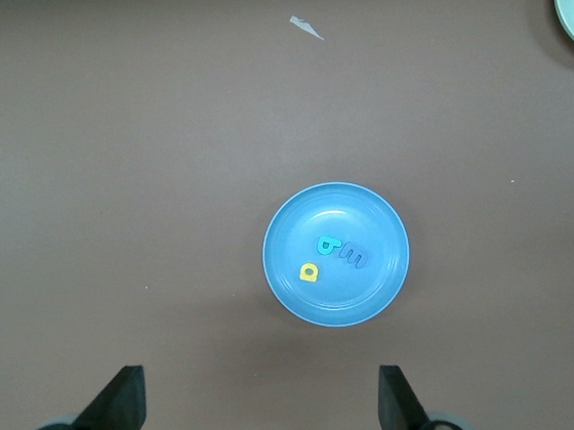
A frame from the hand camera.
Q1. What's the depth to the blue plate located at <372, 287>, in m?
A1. 0.548 m

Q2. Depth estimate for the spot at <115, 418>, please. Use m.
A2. 0.123 m

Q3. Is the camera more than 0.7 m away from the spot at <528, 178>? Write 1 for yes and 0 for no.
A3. 0

